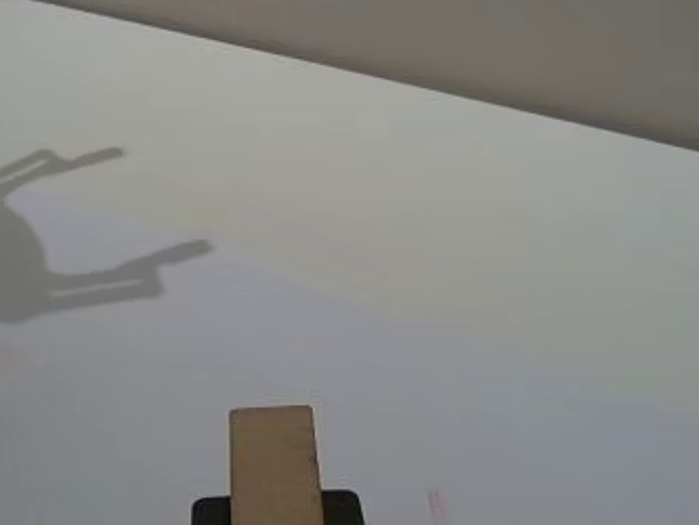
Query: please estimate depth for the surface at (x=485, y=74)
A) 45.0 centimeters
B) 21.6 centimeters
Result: A)
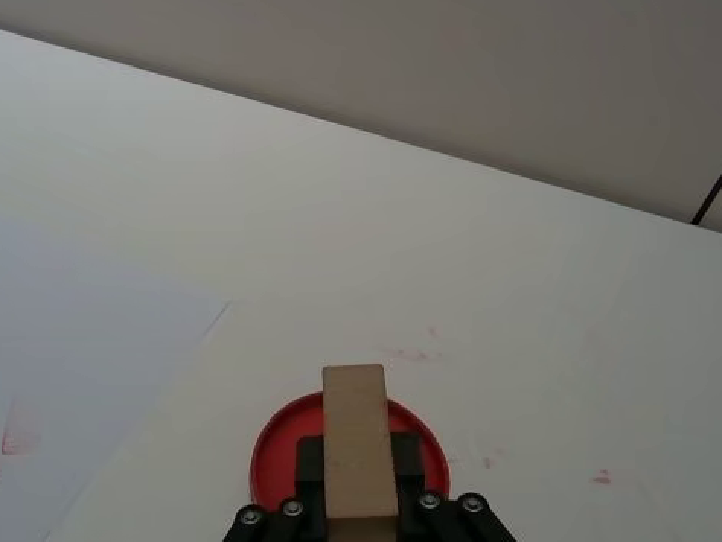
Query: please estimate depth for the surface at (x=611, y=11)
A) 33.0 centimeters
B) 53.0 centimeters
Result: A)
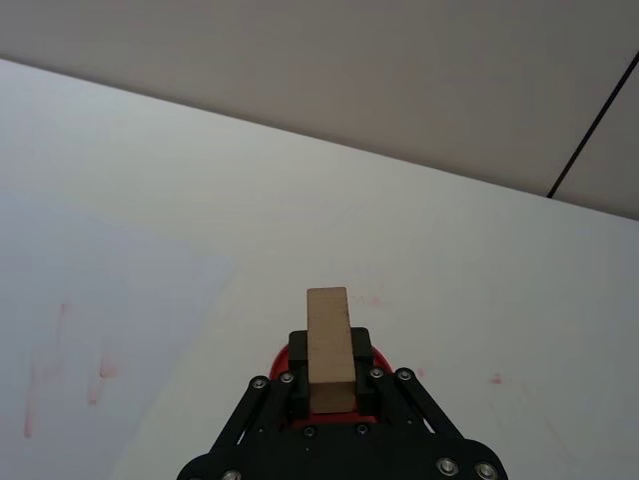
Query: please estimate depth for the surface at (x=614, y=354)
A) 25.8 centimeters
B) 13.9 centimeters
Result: A)
